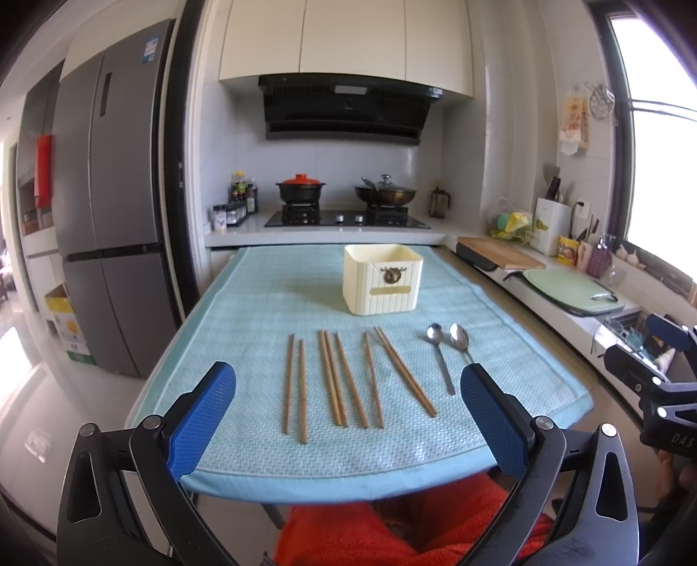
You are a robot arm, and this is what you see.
### The spot at (553, 382) or the spot at (128, 170), farther from camera? Answer in a sentence.
My answer is the spot at (128, 170).

### Of the spot at (133, 352) and the spot at (492, 344), which lies nearer to the camera? Tell me briefly.
Should be the spot at (492, 344).

### Where along the depth axis is the spot at (461, 424), counting from the camera? Round it. Tell me briefly.
32 centimeters or so.

### Could you check which is nearer to the camera, the spot at (417, 462) or the spot at (404, 215)? Tell me briefly.
Looks like the spot at (417, 462).

### Determine the distance from the spot at (133, 352) to the spot at (128, 170). Round it. Tell me briefly.
About 95 centimeters, straight-line.

### distance from the spot at (404, 215) to the spot at (461, 424)? Round it. Tell me briefly.
Looks like 113 centimeters.

